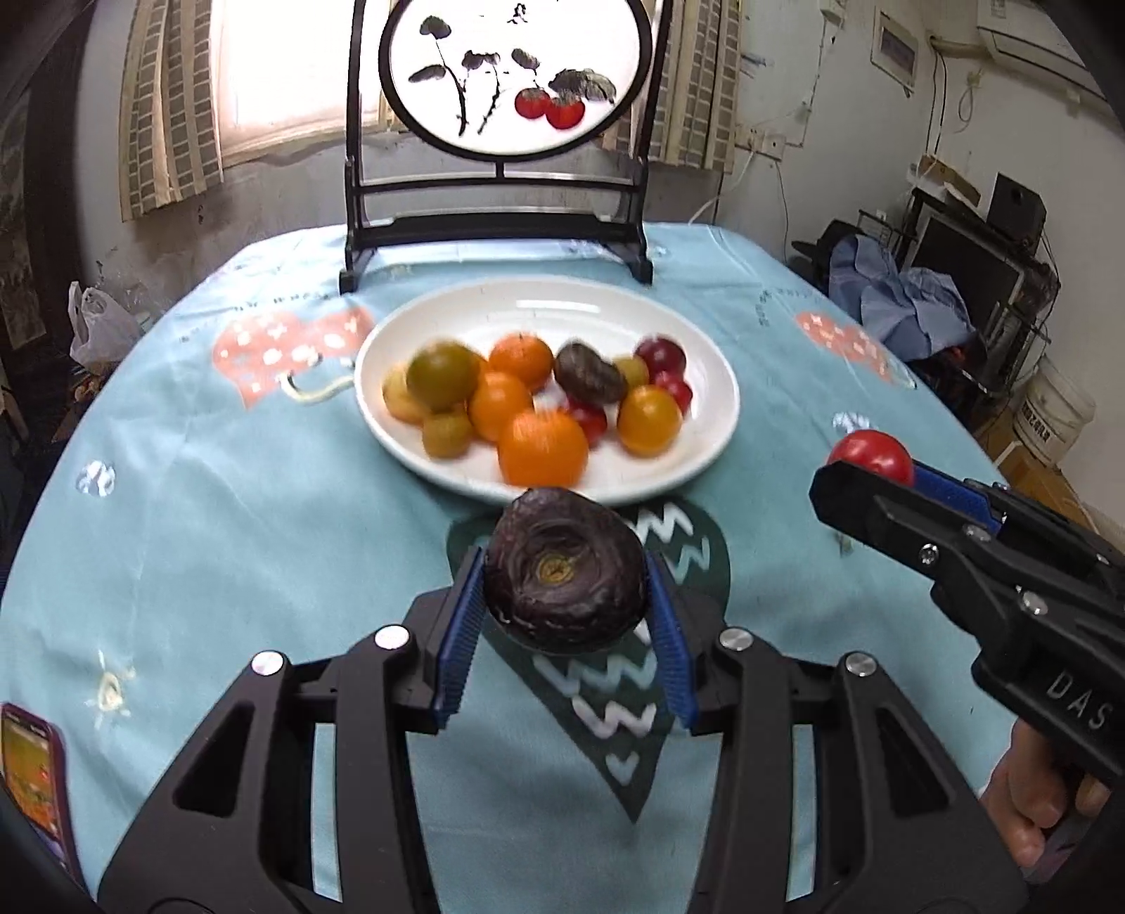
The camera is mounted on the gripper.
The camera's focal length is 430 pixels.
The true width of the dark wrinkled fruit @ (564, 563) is 0.042 meters.
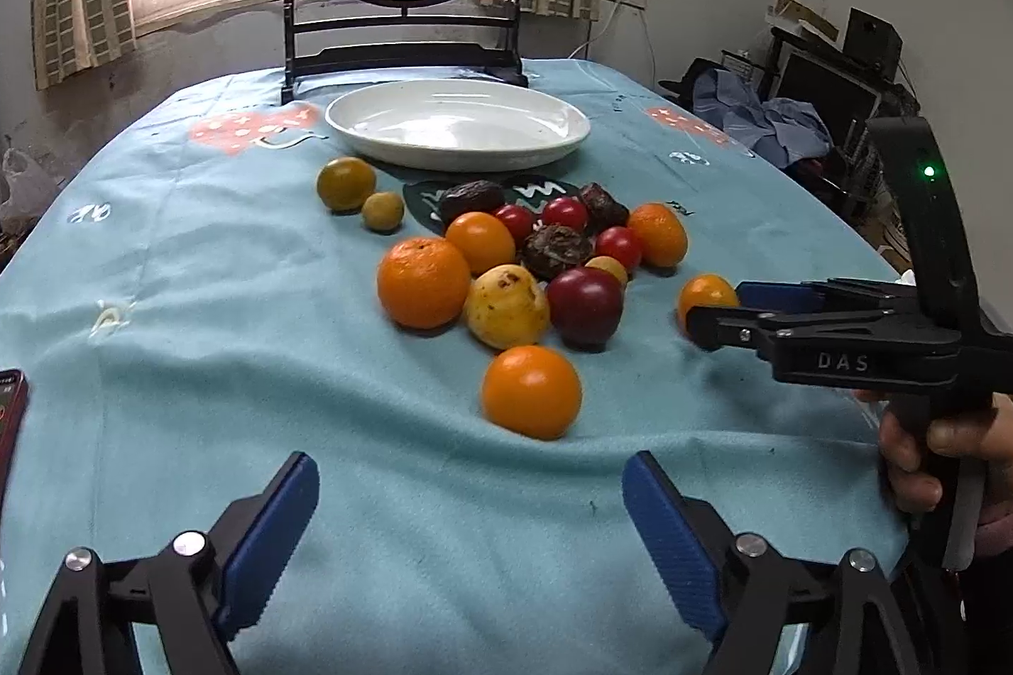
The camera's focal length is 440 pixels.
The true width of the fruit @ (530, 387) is 0.039 meters.
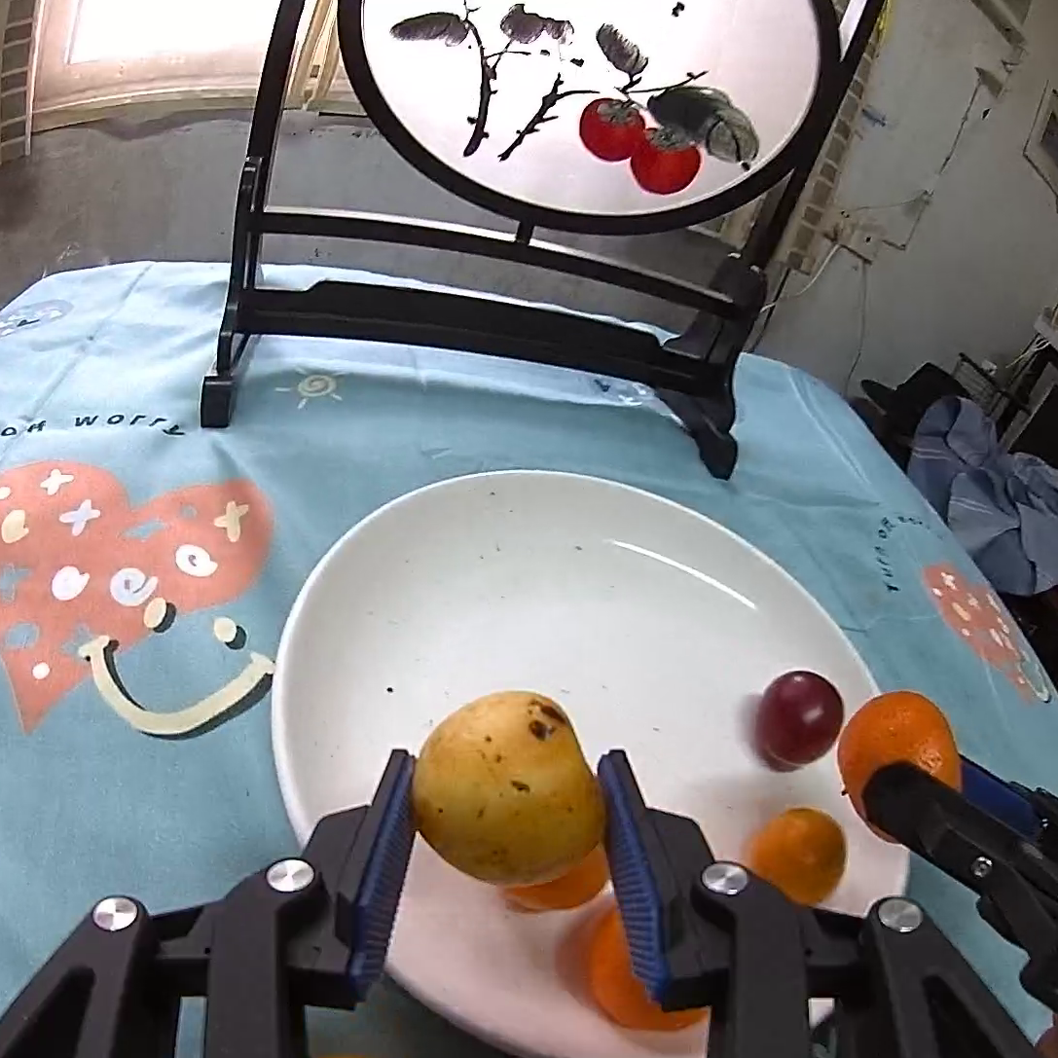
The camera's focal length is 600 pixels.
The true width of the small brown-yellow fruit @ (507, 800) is 0.034 meters.
